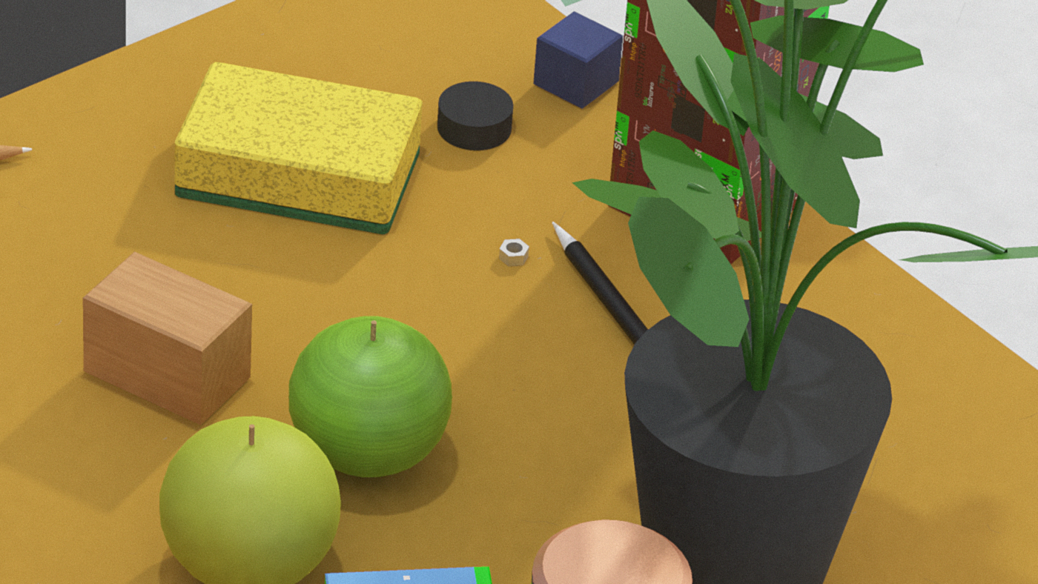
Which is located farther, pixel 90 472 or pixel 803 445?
pixel 90 472

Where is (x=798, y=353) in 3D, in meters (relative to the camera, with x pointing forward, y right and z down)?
(1.814, 0.124, 0.027)

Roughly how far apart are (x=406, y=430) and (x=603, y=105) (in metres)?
0.328

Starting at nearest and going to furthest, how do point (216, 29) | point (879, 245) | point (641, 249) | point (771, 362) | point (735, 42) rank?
1. point (641, 249)
2. point (771, 362)
3. point (735, 42)
4. point (216, 29)
5. point (879, 245)

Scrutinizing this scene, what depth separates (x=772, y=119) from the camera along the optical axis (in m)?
1.703

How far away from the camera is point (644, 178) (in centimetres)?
203.1

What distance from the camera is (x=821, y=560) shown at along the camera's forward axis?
71.59 inches

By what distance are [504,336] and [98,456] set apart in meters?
0.213

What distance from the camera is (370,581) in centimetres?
171.5

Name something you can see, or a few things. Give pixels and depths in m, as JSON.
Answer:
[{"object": "pen", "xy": [601, 286], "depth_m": 1.994}]

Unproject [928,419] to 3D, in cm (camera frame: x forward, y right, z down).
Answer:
(194.6, 19.5, 6.1)

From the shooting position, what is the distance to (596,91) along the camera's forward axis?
2.121 meters

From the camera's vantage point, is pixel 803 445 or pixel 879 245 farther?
pixel 879 245

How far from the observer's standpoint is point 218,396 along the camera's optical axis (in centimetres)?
191.5

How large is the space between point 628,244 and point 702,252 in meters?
0.384

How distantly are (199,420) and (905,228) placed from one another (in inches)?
15.37

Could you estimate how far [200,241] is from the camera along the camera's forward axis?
2017 mm

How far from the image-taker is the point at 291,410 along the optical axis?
1874 millimetres
